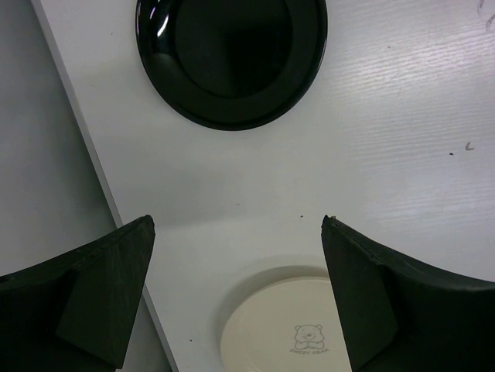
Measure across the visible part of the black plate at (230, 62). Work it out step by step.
Real span ~ 14.2 cm
Edges: (144, 65), (319, 65)
Apparent span = 319 - 144 = 175 px
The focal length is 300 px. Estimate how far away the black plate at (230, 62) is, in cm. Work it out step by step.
Distance = focal length * real span / apparent span = 300 * 14.2 / 175 = 24.3 cm
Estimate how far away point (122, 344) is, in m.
0.113
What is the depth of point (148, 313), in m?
0.409
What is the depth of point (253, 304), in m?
0.337
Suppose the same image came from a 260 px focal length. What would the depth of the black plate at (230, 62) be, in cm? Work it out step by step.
Distance = focal length * real span / apparent span = 260 * 14.2 / 175 = 21.1 cm
